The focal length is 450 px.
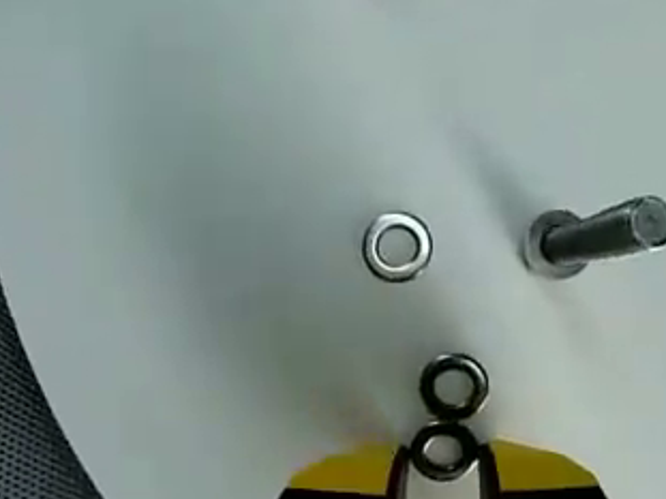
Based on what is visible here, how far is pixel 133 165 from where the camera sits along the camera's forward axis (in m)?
0.145

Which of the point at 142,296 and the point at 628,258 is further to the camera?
the point at 142,296

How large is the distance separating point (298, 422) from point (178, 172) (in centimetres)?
8.7

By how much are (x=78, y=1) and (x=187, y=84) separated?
0.299 feet

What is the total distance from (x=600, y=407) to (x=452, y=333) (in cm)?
5.3

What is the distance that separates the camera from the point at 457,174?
0.126 meters

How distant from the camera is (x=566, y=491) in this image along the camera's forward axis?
0.075 m

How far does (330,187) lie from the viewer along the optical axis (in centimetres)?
13.2

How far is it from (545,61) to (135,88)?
142 millimetres

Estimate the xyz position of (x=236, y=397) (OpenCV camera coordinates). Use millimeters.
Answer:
(-31, 45, 132)

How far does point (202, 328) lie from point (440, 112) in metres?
0.098

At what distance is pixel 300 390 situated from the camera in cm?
12.8

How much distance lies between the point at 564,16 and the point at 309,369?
0.465 feet

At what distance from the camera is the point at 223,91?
14.1cm

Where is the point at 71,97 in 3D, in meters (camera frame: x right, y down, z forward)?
(-0.109, -0.059, 0.154)

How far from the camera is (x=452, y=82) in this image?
0.420ft

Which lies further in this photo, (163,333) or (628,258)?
(163,333)

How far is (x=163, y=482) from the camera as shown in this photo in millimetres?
135

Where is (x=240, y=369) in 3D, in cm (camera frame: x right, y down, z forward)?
(-2.9, 3.6, 13.2)

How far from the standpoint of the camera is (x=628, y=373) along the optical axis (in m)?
0.111
